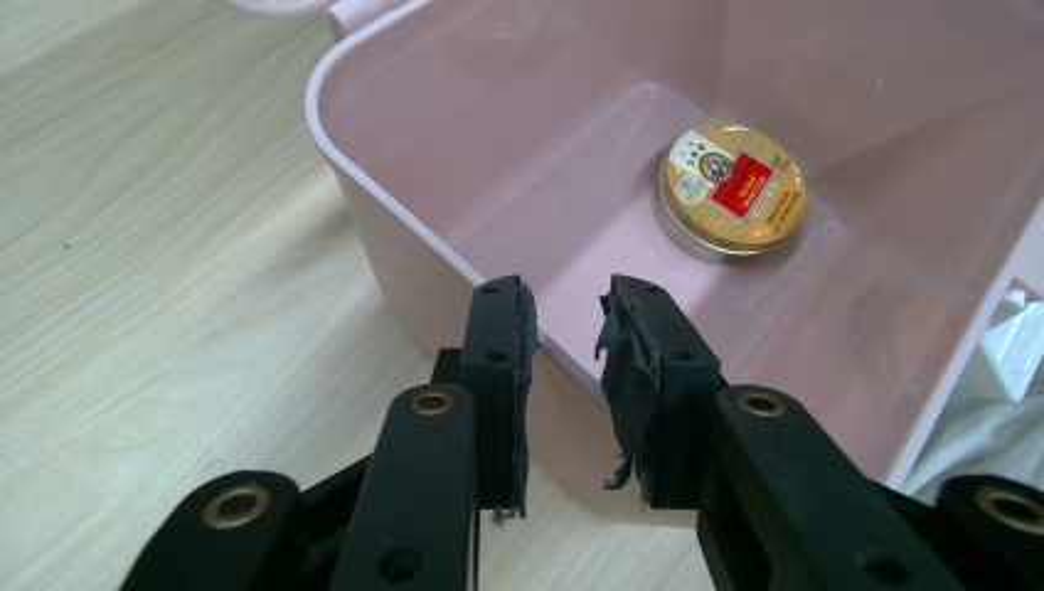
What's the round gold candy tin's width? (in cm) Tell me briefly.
Width-wise, the round gold candy tin comes in at 6.7 cm.

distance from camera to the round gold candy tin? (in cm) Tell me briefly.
The round gold candy tin appears at a camera distance of 25.2 cm.

